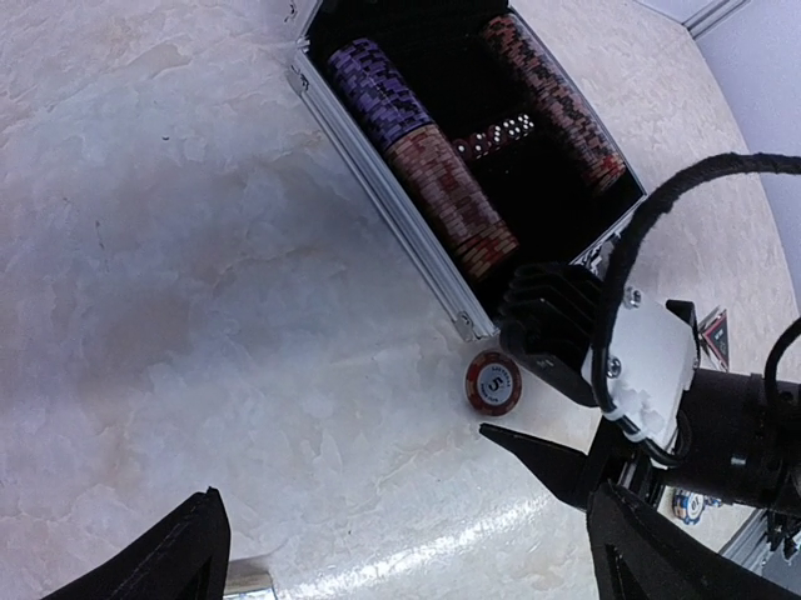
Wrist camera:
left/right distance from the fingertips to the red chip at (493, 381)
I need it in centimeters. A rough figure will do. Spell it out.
six centimetres right
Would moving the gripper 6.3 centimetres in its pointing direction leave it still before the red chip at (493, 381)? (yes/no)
yes
